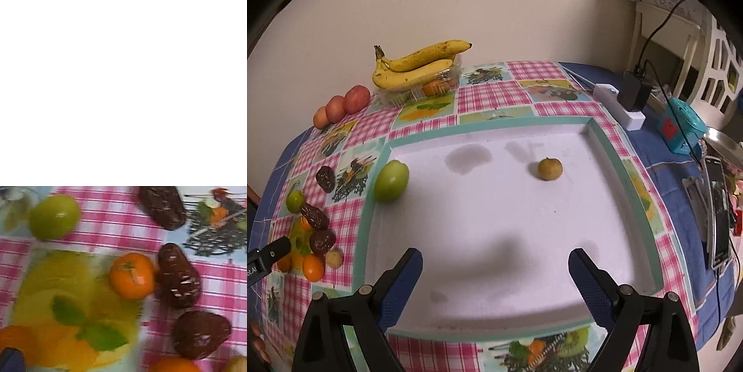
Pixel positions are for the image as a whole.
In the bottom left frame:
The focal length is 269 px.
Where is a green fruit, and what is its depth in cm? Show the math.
Pixel: (54, 216)
Edge pixels: (31, 235), (77, 201)
Apparent size = √((77 − 31)² + (235 − 201)²) = 57 px
Actual size ≈ 5.0 cm
Distance = focal length × actual size / apparent size = 269 × 5.0 / 57 = 23.6 cm
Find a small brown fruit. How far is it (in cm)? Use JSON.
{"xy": [234, 370], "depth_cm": 16.0}
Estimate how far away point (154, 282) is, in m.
0.20
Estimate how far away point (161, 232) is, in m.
0.24
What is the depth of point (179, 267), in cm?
17.3
